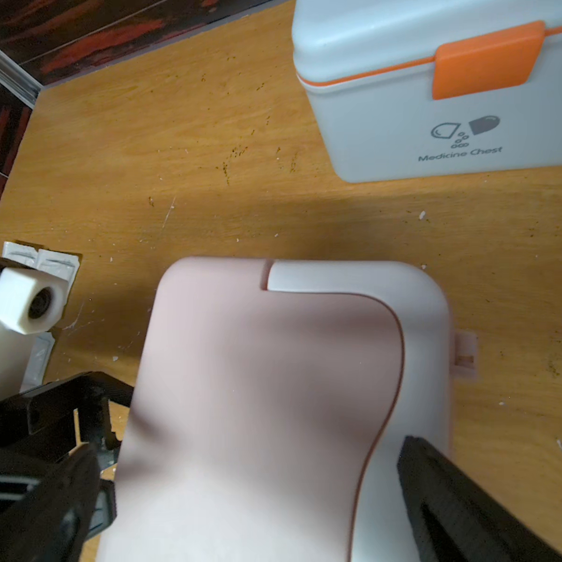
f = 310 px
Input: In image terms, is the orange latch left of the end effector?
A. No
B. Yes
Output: A
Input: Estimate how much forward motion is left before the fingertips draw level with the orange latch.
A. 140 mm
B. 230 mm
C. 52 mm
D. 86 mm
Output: A
